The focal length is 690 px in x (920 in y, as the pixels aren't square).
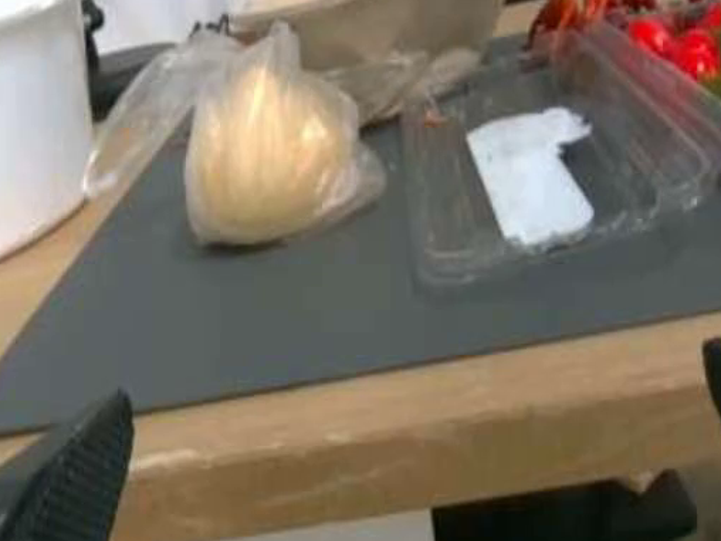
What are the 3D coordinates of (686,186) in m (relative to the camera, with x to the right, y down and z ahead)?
(0.107, -0.020, 0.228)

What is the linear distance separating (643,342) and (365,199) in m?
0.146

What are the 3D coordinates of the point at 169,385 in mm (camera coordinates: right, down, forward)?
(-65, 30, 233)

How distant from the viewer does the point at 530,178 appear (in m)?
0.297

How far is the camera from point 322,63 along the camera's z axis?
394mm

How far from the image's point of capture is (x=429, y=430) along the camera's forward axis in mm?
193

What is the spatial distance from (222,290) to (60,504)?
0.188 metres

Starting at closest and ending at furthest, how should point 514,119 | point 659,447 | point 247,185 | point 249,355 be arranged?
point 659,447
point 249,355
point 247,185
point 514,119

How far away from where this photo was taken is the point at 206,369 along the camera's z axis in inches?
9.28

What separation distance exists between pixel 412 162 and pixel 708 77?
0.431ft

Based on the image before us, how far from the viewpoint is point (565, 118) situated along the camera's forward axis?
1.119 ft

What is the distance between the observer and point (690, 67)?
0.314 meters

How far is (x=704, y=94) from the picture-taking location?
0.256 meters

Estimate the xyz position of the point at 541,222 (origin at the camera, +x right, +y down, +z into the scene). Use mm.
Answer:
(68, -13, 262)

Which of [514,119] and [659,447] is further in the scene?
[514,119]

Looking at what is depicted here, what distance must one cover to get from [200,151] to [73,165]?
14.1 centimetres

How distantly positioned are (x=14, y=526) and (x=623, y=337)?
0.171 meters

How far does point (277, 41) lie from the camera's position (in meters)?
0.331

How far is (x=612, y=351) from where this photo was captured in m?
0.202

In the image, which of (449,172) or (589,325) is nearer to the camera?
(589,325)

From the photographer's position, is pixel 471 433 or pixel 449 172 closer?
pixel 471 433

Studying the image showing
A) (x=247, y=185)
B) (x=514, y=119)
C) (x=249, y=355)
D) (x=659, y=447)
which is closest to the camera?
(x=659, y=447)
